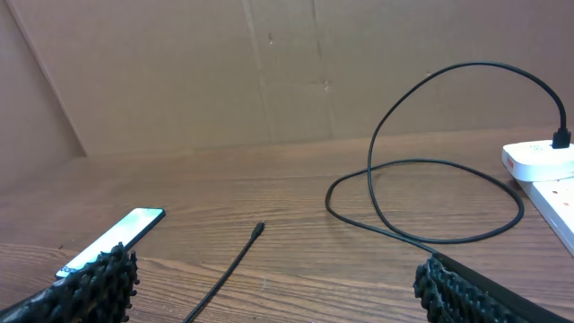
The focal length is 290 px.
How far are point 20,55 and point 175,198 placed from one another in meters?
0.74

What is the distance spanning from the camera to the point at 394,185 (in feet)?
1.44

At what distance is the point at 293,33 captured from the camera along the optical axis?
1.905 ft

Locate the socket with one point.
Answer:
(547, 175)

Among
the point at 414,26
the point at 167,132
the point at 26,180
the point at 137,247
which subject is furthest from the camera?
the point at 26,180

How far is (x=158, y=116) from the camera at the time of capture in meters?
0.78

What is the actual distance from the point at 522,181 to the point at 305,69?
41.2cm

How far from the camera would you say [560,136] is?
32.7 centimetres

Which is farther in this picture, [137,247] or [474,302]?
[137,247]

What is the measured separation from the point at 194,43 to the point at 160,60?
0.11 m

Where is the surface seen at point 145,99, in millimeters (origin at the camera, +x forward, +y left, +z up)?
(773, 370, 163)

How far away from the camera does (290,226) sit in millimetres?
405

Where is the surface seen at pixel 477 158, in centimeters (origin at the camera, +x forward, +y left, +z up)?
(45.3, -30.3, 0.3)

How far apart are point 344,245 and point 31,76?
1.05m

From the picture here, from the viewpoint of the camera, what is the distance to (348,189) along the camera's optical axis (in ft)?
1.49

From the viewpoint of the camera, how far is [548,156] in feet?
1.08

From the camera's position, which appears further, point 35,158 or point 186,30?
point 35,158

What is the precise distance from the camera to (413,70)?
1.765 feet
